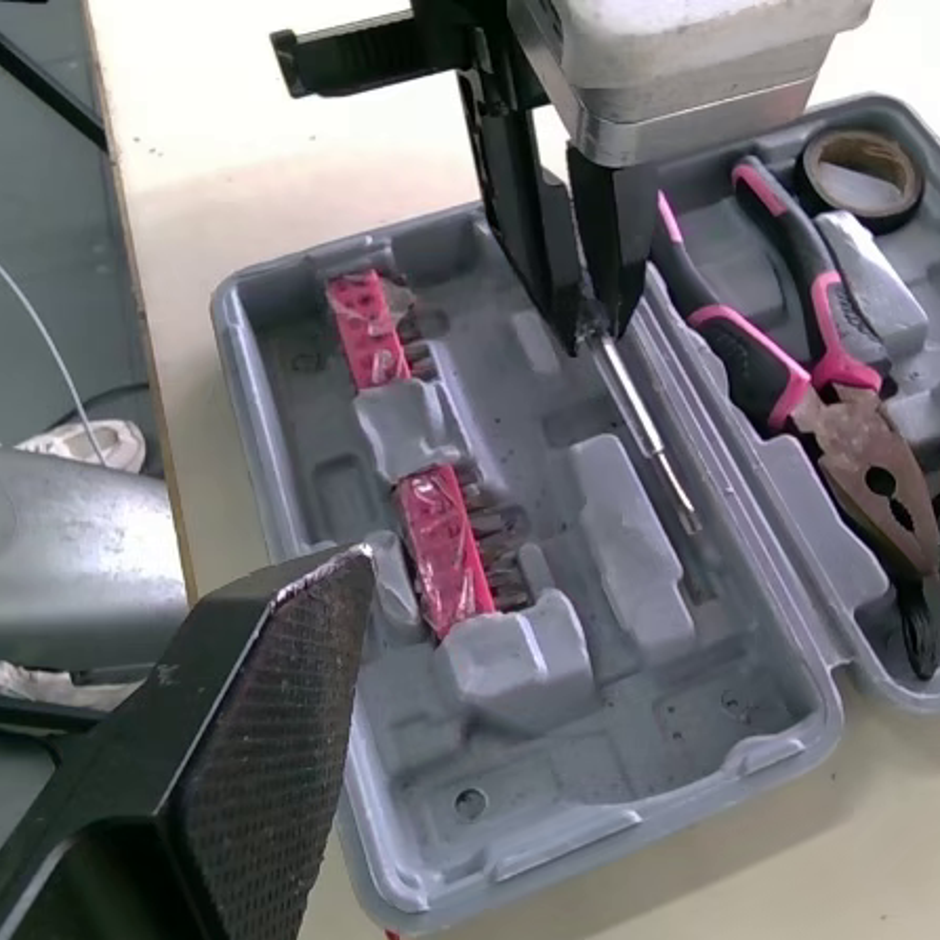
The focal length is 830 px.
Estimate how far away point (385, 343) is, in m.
0.25
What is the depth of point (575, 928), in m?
0.19
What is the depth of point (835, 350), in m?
0.24
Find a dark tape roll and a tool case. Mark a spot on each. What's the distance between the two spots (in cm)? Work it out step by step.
Dark tape roll: pixel (867, 156), depth ≈ 28.8 cm
Tool case: pixel (539, 745), depth ≈ 20.5 cm
Difference in the image plane ≈ 21.3 cm
Depth difference = 28.8 - 20.5 = 8.3 cm
Distance = √(difference in the image plane² + depth difference²) = √(21.3² + 8.3²) = 22.9 cm
